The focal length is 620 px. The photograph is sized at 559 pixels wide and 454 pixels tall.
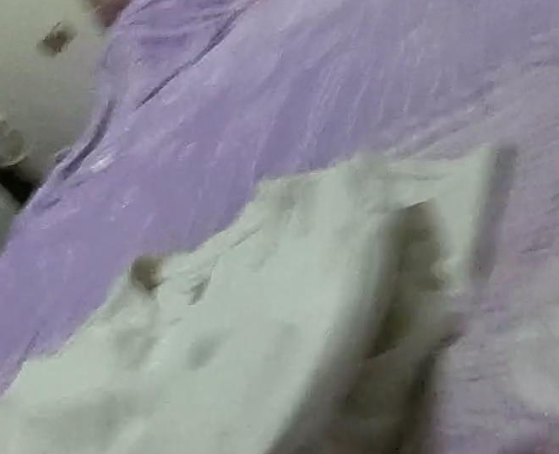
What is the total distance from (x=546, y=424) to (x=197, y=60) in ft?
4.38

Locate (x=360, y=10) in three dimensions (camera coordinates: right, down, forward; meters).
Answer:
(0.092, -0.246, 0.677)

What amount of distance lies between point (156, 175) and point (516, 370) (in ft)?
2.25

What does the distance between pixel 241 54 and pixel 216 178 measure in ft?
1.55

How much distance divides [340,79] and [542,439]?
1.423ft

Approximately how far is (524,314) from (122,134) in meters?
1.22

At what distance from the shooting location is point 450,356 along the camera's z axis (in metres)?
0.22

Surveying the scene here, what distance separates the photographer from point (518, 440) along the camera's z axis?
0.582ft

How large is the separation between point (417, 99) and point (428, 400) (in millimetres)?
270

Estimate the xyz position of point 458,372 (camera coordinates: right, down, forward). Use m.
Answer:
(0.064, 0.050, 0.214)

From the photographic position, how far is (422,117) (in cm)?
39.8

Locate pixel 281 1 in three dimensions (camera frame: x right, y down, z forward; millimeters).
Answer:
(9, -426, 1129)

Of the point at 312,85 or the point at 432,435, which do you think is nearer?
the point at 432,435

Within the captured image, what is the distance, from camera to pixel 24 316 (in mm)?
806

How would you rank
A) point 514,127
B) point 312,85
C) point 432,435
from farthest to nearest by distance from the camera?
point 312,85 > point 514,127 > point 432,435

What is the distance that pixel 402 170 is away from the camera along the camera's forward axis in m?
0.35

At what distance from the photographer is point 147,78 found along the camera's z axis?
1.59 m

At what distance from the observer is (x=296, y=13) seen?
0.94 m

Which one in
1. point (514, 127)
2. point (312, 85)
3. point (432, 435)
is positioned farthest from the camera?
point (312, 85)

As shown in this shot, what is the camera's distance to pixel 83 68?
2.54 meters

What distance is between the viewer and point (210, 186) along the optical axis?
61.2cm

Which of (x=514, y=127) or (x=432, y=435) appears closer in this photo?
(x=432, y=435)

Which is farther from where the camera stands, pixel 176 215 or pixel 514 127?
pixel 176 215
